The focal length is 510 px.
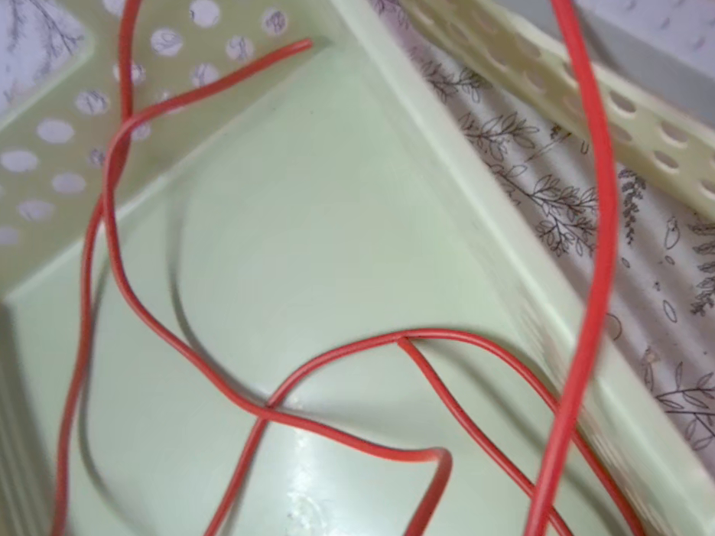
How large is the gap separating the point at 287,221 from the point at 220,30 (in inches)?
2.26

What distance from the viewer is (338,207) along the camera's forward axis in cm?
18.7

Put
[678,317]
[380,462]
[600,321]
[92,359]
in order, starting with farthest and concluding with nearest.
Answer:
[92,359] > [380,462] > [678,317] > [600,321]

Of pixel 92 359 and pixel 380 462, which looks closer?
pixel 380 462

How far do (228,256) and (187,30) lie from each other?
6.7cm

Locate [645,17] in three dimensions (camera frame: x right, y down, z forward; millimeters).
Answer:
(46, -38, 77)

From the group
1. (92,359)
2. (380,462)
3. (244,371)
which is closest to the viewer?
(380,462)

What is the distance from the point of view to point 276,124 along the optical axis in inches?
8.06

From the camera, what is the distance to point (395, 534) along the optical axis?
15.3cm

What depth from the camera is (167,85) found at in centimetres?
19.2

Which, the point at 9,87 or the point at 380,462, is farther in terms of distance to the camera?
the point at 9,87

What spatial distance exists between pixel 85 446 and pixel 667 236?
8.19 inches

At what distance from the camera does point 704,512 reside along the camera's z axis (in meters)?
0.057

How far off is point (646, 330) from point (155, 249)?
0.174m

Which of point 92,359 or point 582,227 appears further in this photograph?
point 92,359

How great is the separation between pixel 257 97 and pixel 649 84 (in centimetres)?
15.2

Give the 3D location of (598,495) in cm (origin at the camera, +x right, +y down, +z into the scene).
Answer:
(6.8, 6.1, 13.0)

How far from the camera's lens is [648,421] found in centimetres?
6.3

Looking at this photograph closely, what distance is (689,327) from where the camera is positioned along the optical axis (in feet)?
0.433

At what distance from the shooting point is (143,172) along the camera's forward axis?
21.6 centimetres

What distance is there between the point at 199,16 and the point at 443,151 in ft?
0.393

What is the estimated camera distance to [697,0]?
0.074 metres

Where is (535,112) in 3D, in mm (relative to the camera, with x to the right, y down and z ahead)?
(60, -49, 168)
